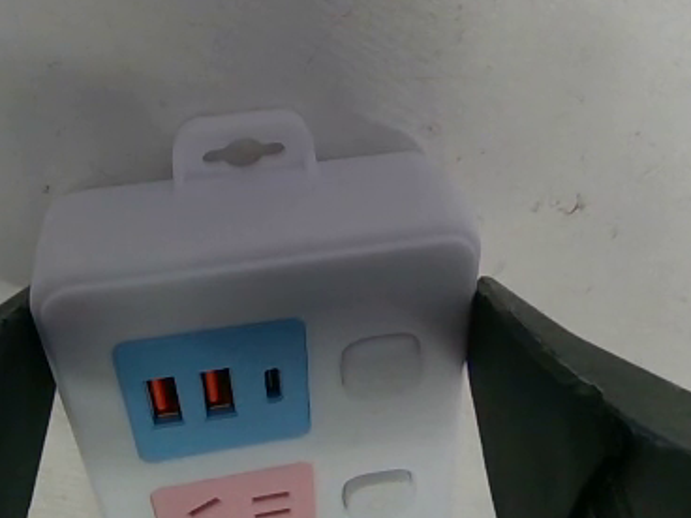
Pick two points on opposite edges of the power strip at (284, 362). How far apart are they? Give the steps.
Real size ≈ 7.4 cm
Edge pixels: (51, 362), (462, 362)
Size in the image = 462 - 51 = 411 px
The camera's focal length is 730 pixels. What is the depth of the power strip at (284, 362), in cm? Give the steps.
Depth = focal length × real size / size in the image = 730 × 7.4 / 411 = 13.1 cm
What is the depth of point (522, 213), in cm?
16.4
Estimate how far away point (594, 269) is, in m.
0.18
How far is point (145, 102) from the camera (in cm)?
13.4
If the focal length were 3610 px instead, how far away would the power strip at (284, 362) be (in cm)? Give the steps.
Depth = focal length × real size / size in the image = 3610 × 7.4 / 411 = 65.0 cm
